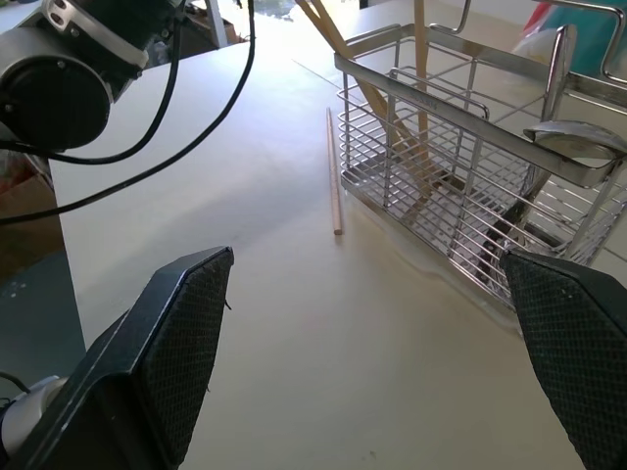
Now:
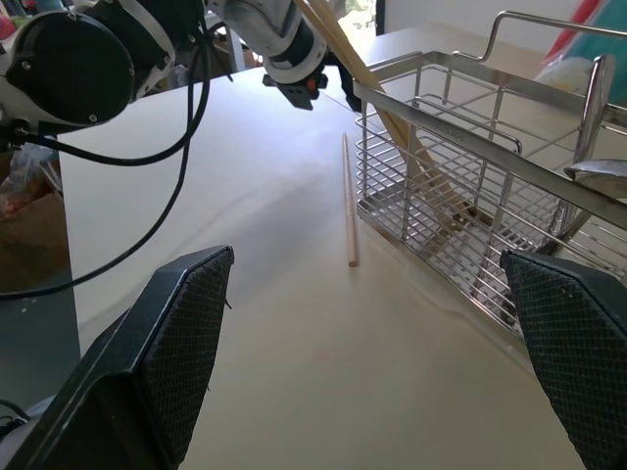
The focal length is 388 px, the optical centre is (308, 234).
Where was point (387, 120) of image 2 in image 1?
[368, 92]
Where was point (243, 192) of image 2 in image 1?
[230, 167]
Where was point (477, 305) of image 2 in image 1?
[455, 266]
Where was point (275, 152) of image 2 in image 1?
[261, 127]
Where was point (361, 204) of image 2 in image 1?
[346, 175]
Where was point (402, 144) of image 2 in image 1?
[382, 115]
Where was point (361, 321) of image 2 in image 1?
[347, 285]
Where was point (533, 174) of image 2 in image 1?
[499, 138]
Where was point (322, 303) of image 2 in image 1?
[310, 269]
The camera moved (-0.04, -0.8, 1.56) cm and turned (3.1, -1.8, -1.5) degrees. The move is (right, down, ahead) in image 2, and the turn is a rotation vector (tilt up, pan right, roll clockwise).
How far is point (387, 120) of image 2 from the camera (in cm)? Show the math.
Match in image 1: (368, 92)
Lens distortion: small
Corrected for the turn = (368, 92) rotated by (-3.1, 1.8, 1.5) degrees = (383, 116)
Shift in x = 383 − 387 = -4 px, too small to triangulate
Estimated depth ≈ 28.7 cm
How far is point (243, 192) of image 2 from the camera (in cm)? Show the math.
Match in image 1: (230, 167)
Lens distortion: small
Corrected for the turn = (230, 167) rotated by (-3.1, 1.8, 1.5) degrees = (245, 187)
Shift in y = 187 − 192 = -5 px, too small to triangulate
Estimated depth ≈ 43.9 cm
